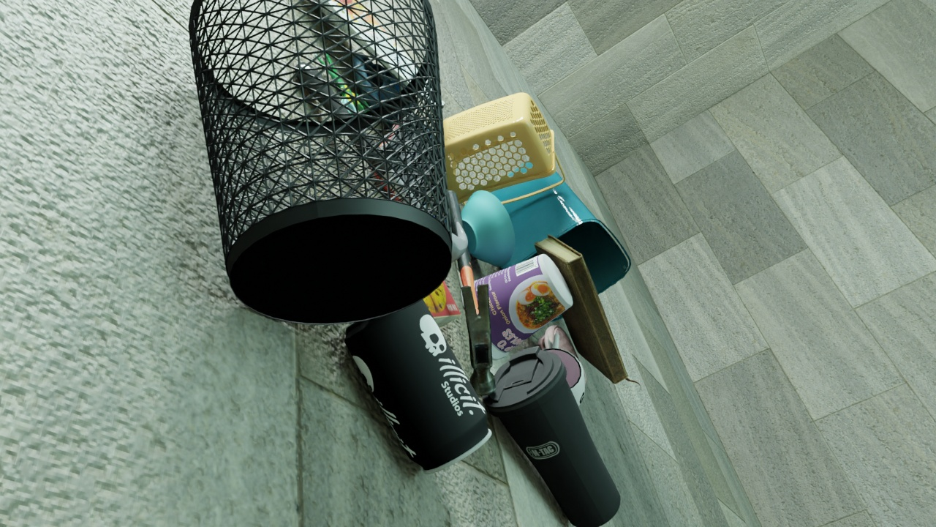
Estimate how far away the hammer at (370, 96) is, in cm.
80.0
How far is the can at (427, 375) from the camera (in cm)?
60.2
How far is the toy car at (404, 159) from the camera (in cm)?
93.6
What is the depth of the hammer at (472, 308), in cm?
87.9
